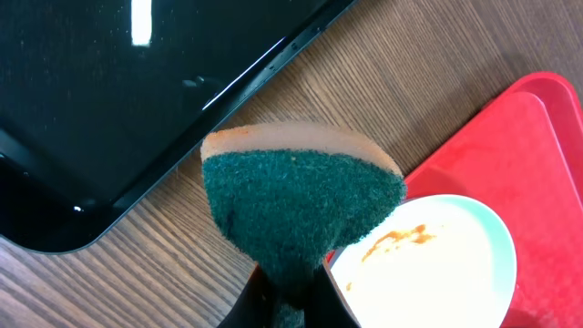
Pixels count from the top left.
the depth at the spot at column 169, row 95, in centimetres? About 17.1 centimeters.
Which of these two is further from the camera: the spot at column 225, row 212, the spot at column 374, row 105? The spot at column 374, row 105 is the more distant one.
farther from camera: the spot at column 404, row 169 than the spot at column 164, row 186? Yes
